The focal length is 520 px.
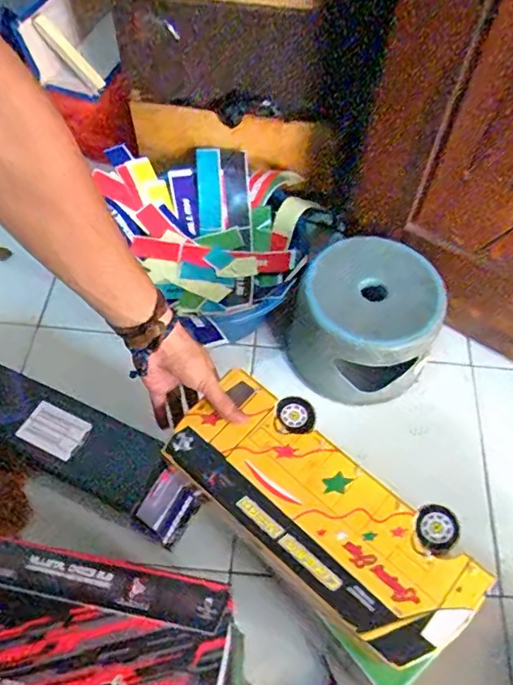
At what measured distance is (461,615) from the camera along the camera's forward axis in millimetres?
483

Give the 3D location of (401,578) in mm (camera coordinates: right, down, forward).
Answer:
(145, 236, 500)

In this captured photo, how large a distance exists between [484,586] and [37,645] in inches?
16.66

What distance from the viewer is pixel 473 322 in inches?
37.77

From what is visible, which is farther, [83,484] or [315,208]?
[315,208]

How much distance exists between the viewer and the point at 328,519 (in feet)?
1.73

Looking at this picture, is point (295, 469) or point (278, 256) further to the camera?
point (278, 256)

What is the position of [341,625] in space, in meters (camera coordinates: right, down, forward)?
(0.083, 0.277, 0.487)

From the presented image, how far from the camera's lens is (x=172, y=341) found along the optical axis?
21.27 inches

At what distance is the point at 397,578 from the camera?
1.642 ft

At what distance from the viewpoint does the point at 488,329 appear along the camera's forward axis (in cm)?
94.1

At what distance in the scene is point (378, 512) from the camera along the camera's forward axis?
525mm

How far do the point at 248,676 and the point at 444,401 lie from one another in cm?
53.2

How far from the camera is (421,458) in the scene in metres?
0.85

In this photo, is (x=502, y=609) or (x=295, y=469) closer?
(x=295, y=469)

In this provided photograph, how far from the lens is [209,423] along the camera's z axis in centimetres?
57.4

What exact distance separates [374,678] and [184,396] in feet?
1.27

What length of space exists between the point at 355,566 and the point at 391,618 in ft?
0.19

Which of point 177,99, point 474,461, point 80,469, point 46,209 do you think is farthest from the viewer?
point 177,99

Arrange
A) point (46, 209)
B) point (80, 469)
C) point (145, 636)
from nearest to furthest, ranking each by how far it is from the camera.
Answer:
point (46, 209), point (145, 636), point (80, 469)

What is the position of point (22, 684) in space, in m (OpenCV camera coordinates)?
(-0.199, 0.290, 0.421)

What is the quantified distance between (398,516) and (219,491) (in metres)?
0.19

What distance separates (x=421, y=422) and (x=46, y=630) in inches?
25.50
